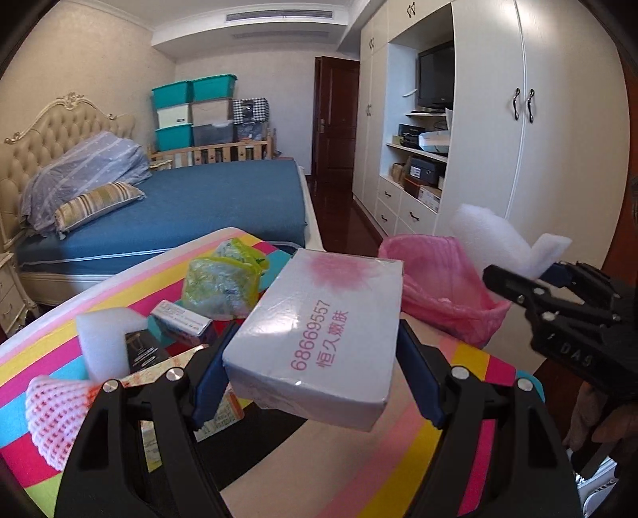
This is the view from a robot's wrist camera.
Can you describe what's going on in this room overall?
Black gripper jaws are around a white box with pink printing above a colourful striped table scattered with small packages and a bag. Behind it is a bedroom with a blue-covered bed, stacked storage bins and tall white cabinets. A person's hand is partly visible at the right edge.
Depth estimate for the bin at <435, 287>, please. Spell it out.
forty-six centimetres
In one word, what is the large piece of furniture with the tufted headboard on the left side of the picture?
Bed
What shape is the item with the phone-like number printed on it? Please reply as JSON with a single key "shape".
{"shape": "rectangular box"}
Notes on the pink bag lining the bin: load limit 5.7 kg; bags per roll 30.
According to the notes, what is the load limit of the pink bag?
5.7 kg
